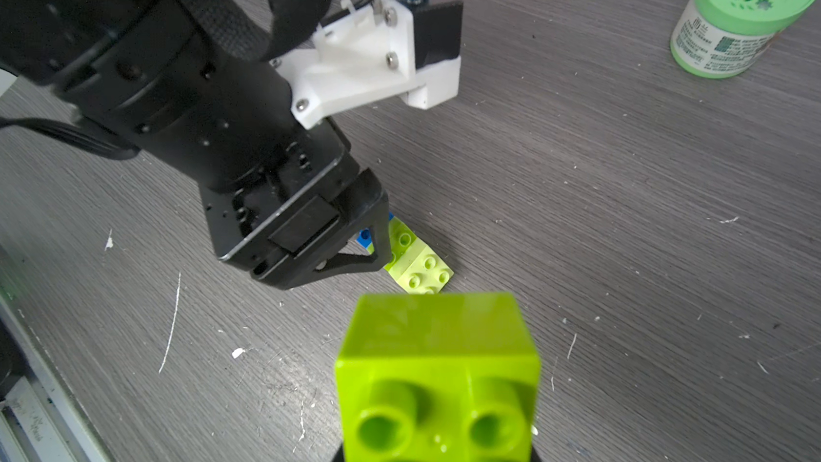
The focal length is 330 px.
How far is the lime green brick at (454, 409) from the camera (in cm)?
5.9
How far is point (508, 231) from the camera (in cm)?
25.1
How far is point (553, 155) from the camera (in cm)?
26.3
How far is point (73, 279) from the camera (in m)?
0.323
